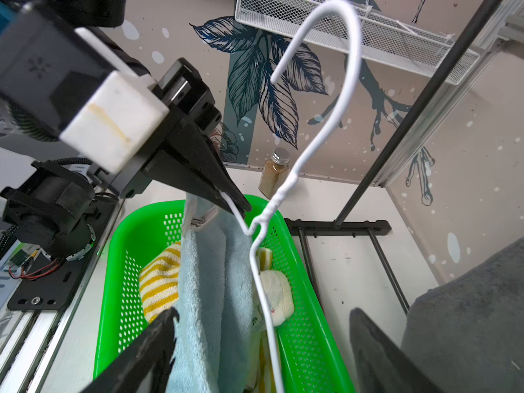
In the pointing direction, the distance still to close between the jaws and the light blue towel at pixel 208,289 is 11 cm.
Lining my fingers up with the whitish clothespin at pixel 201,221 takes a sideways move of 7 cm to the left.
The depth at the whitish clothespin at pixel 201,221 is 23 cm.
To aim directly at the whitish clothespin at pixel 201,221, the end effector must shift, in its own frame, down.
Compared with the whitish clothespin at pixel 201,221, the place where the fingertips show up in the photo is lower.
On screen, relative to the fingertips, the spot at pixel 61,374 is lower.
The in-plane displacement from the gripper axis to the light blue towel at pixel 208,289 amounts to 6 cm to the left and 11 cm down.
